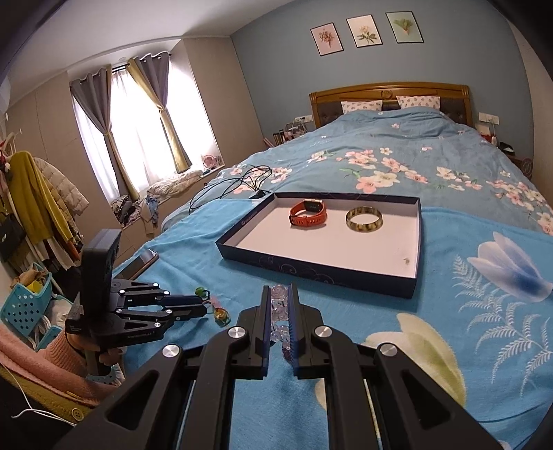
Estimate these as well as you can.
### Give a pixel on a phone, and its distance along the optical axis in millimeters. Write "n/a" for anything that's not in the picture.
x=142, y=263, 412 mm

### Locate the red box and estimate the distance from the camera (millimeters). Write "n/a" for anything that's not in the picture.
n/a

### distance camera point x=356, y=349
Its depth is about 68 mm.

